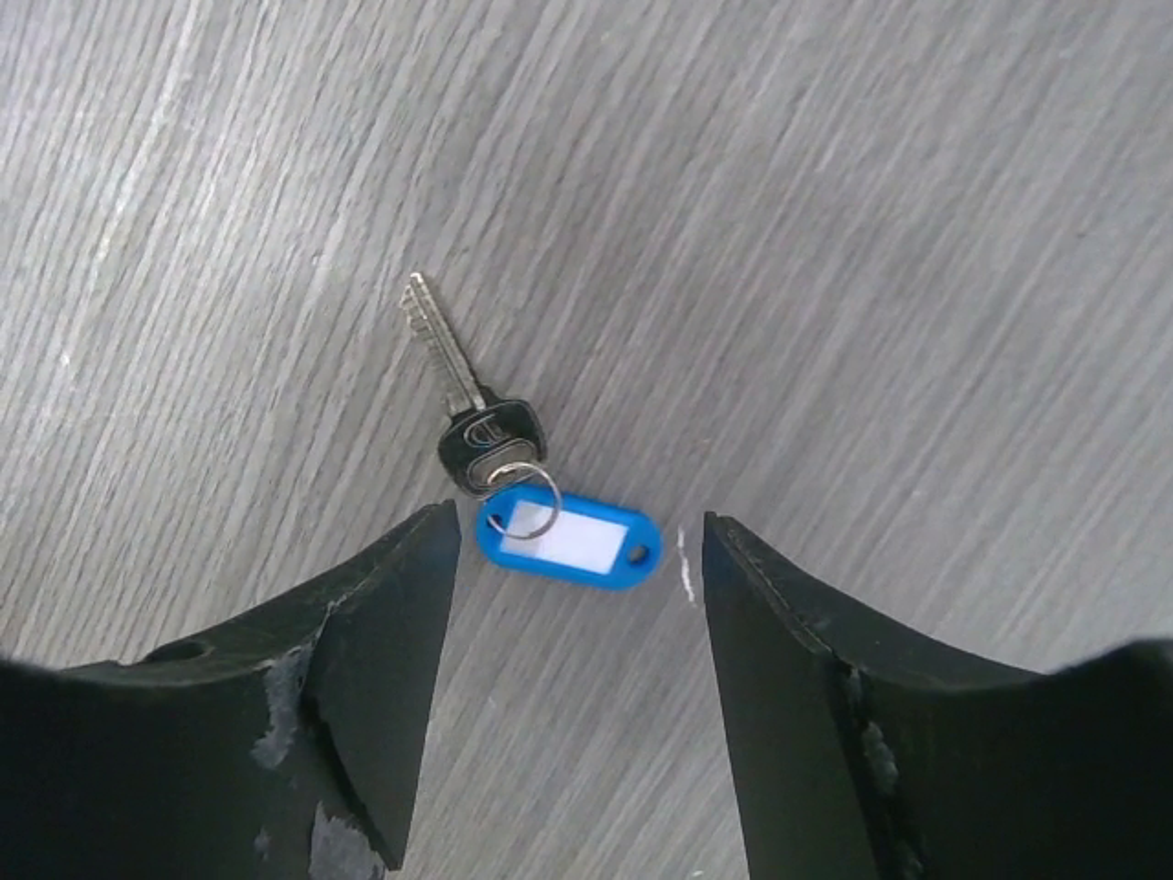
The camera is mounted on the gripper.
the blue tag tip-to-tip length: 4.8 centimetres
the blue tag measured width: 2.1 centimetres
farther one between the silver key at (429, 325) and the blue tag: the blue tag
